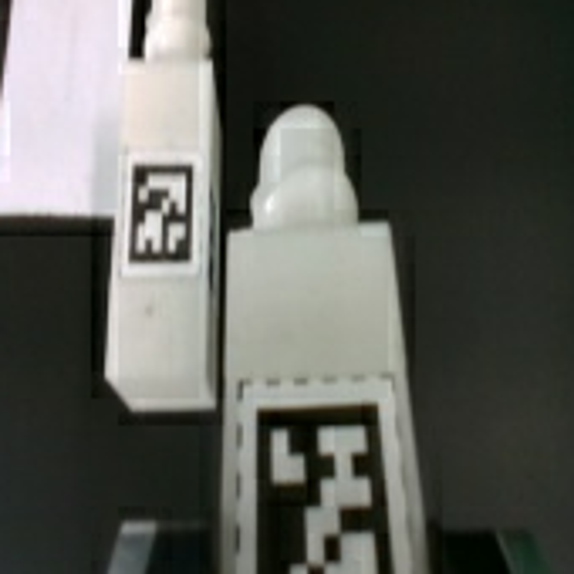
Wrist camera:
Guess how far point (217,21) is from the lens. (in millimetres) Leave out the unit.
213

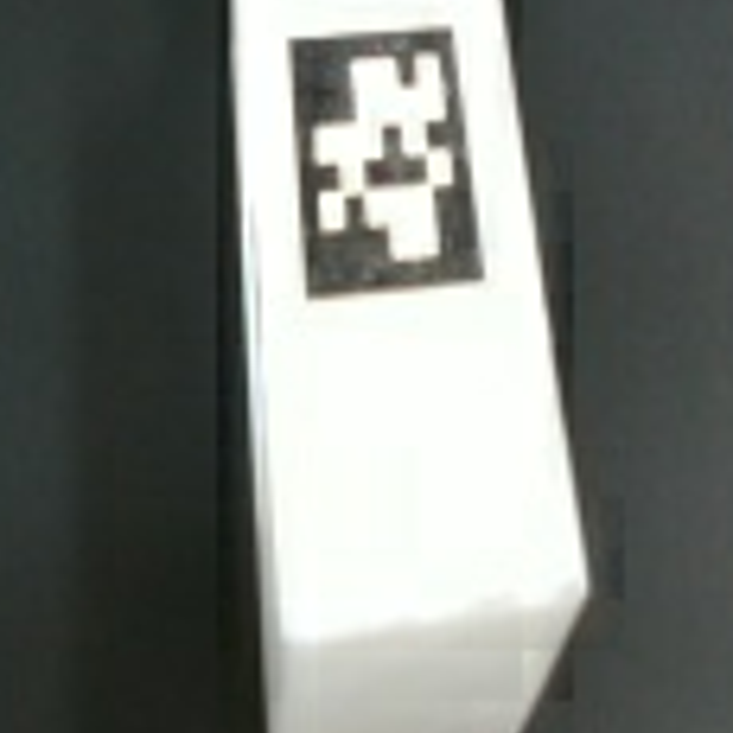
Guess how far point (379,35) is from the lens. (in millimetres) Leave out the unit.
118

